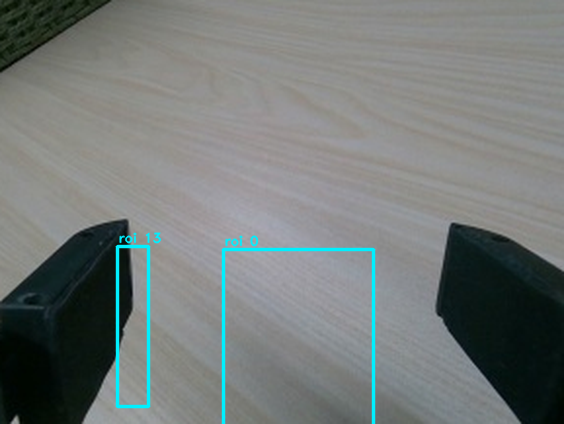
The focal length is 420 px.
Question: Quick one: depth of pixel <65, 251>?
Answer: 7.9 cm

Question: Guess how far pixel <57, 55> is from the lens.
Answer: 35.3 cm

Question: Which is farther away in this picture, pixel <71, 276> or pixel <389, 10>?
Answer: Pixel <389, 10>

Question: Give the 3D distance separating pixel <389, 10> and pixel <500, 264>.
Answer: 25.1 cm

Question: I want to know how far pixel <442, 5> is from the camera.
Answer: 27.8 cm

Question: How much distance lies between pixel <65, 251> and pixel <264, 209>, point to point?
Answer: 12.4 cm

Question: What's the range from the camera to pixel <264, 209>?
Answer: 19.7 cm

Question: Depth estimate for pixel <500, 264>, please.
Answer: 8.2 cm

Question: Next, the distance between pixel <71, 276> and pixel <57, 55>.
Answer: 35.8 cm

